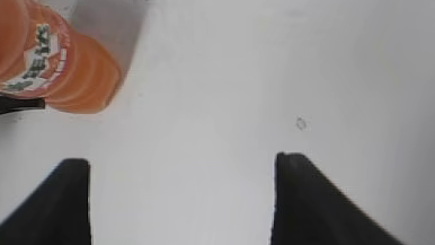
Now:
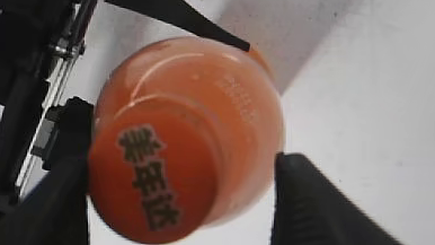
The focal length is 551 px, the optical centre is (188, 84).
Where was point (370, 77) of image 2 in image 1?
[184, 32]
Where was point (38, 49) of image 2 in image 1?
out of view
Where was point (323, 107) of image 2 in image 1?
[160, 66]
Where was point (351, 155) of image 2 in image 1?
[191, 93]
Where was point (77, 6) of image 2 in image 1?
out of view
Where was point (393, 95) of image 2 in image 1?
[205, 39]
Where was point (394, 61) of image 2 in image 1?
[196, 15]
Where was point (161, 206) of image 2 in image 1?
out of view
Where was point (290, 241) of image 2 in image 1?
on the gripper
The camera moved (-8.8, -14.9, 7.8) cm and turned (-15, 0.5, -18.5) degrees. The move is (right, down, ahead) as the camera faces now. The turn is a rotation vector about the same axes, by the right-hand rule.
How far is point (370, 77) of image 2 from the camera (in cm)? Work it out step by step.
In image 1: (184, 32)
Lens distortion: small
With the camera's turn undone = (184, 32) rotated by (15, -0.5, 18.5) degrees = (221, -117)
Disparity in y = -117 − 77 = -194 px
Pixels from centre = -117 − 84 = -201 px
Depth = (focal length × move down − pixels from centre × move ahead) / disparity = (551 × (-14.9) − (-201) × 7.8) / (-194) = (-8209.9 − (-1567.8)) / (-194) = -6642.1 / (-194) = 34.2 cm
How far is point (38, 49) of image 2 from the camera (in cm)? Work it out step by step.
In image 1: out of view, so can't triangulate
Estimated depth ≈ 22.3 cm
